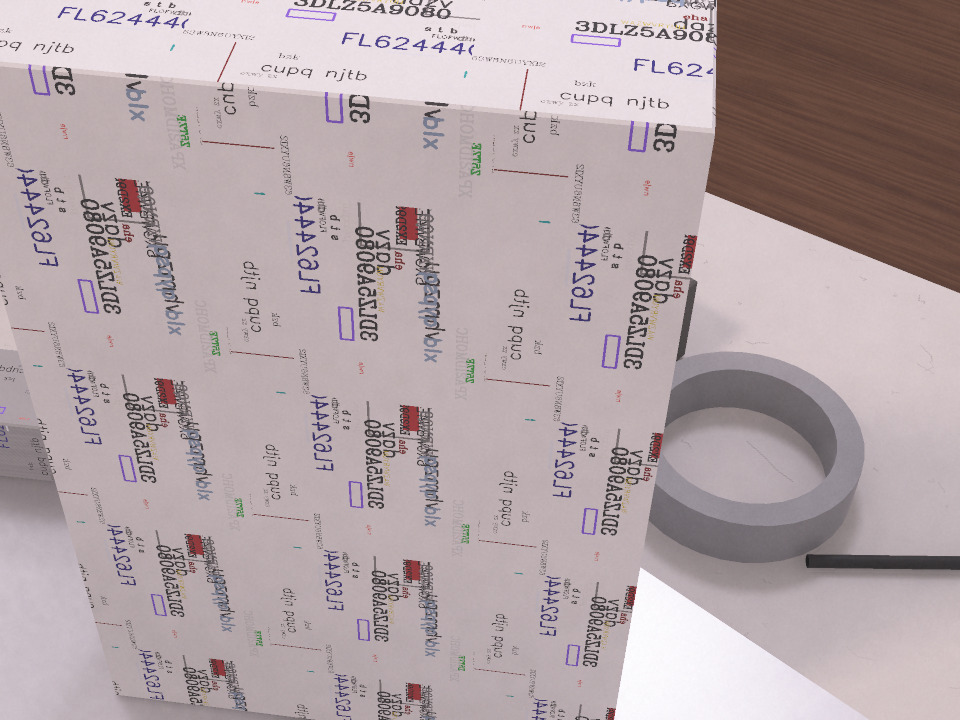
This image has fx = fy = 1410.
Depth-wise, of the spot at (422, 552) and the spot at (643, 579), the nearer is the spot at (422, 552).
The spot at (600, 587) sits 0.439 m from the camera.
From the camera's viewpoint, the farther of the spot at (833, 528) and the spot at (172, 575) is the spot at (833, 528).
